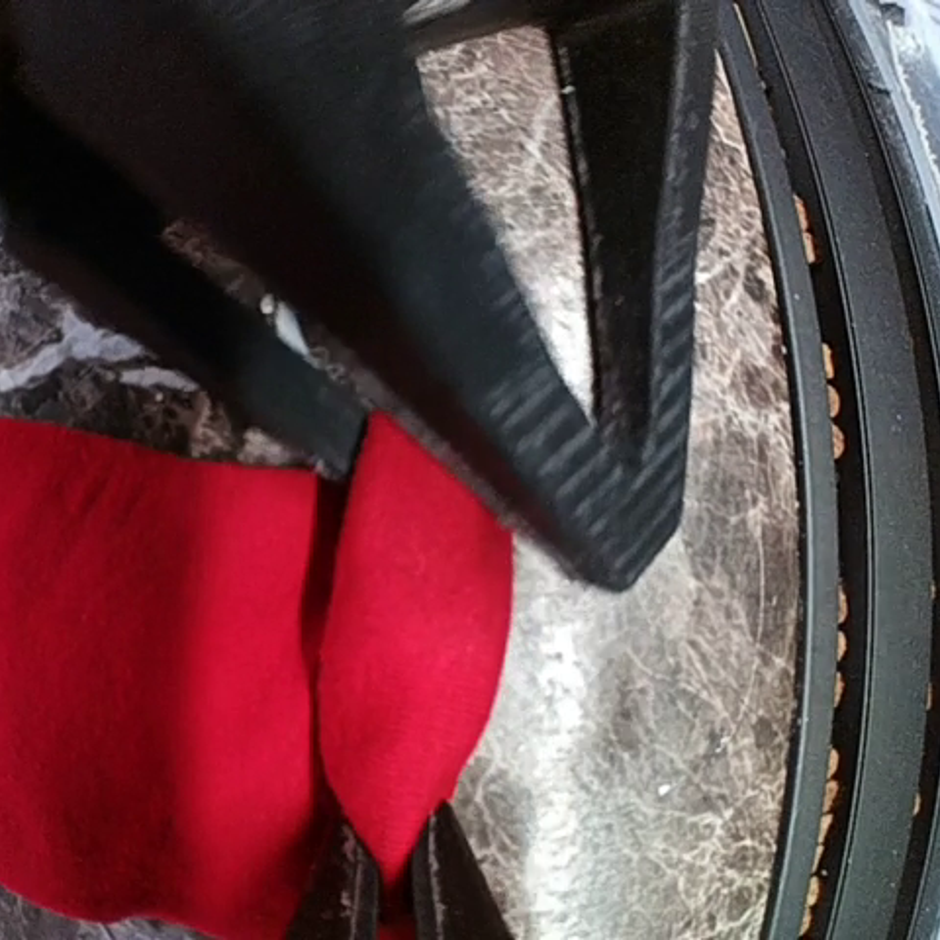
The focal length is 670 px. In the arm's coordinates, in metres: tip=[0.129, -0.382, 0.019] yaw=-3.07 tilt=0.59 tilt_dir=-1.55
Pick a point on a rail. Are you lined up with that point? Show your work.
Rail: pixel (882, 392)
Going straight down, the gripper lands at: (390, 802)
Error right in the picture ≈ 0.107 m
Error up in the picture ≈ 0.071 m
Picture right, in the arm's axes = (cos(yaw), sin(yaw)) = (cos(-3.07), sin(-3.07)) = (-0.997, -0.072)
Picture up, in the arm's axes = (-sin(yaw), cos(yaw)) = (0.072, -0.997)
Move = error right × picture right + error up × picture up = 0.107 × (-0.997, -0.072) + 0.071 × (0.072, -0.997) = (-0.102, -0.078) m
Goal = tip + move = (0.129, -0.382) + (-0.102, -0.078) = (0.027, -0.460) m
Distance to move = √((-0.102)² + (-0.078)²) = 0.128 m
Lined up (within 0.02 m)? 0.128 ≥ 0.02, so no
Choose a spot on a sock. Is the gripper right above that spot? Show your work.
Sock: pixel (63, 688)
Going straight down, the gripper lands at: (390, 802)
Error right in the picture ≈ -0.051 m
Error up in the picture ≈ 0.019 m
Picture right, in the arm's axes = (cos(yaw), sin(yaw)) = (cos(-3.07), sin(-3.07)) = (-0.997, -0.072)
Picture up, in the arm's axes = (-sin(yaw), cos(yaw)) = (0.072, -0.997)
Move = error right × picture right + error up × picture up = -0.051 × (-0.997, -0.072) + 0.019 × (0.072, -0.997) = (0.052, -0.015) m
Goal = tip + move = (0.129, -0.382) + (0.052, -0.015) = (0.181, -0.397) m
Distance to move = √(0.052² + (-0.015)²) = 0.054 m
Lined up (within 0.02 m)? 0.054 ≥ 0.02, so no
